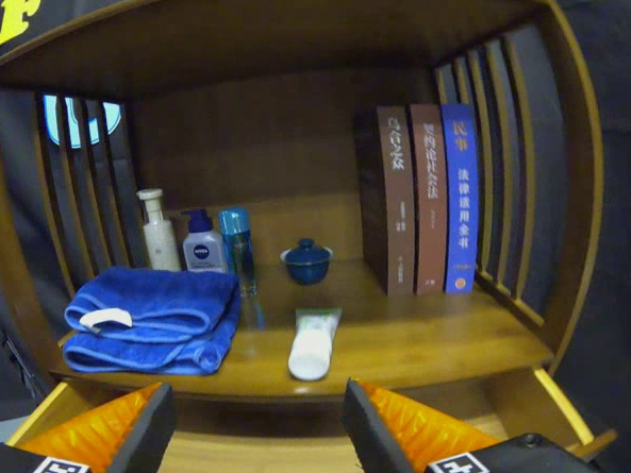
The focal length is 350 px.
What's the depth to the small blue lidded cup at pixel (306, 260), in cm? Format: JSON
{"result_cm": 48.5}
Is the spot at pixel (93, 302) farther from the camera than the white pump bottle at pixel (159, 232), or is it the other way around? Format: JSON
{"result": "white pump bottle at pixel (159, 232)"}
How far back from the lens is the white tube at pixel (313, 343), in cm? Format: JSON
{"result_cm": 30.5}
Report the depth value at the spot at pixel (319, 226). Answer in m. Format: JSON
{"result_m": 0.592}
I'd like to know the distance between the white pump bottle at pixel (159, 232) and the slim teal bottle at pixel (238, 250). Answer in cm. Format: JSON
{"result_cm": 11.9}
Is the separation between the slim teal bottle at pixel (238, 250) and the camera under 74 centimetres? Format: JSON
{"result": true}
